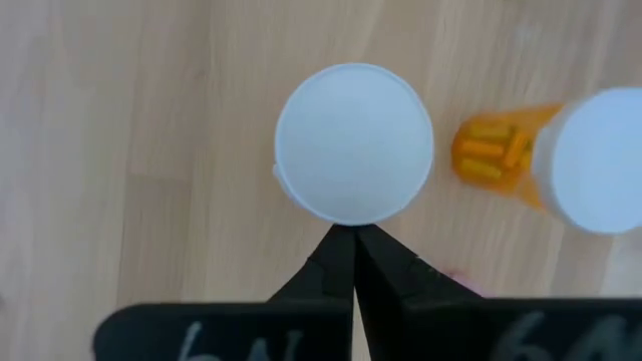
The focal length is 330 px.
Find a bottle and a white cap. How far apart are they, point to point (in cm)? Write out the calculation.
Bottle: at (552, 154), depth: about 9.6 cm
White cap: at (353, 141), depth: about 9.0 cm
Offset in the image plane: about 6.0 cm
Depth offset = 9.6 - 9.0 = 0.6 cm
Distance = sqrt(offset in the image plane^2 + depth offset^2) = sqrt(6.0^2 + 0.6^2) = 6.0 cm
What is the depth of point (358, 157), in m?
0.090
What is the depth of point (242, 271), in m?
0.158
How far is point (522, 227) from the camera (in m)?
0.170
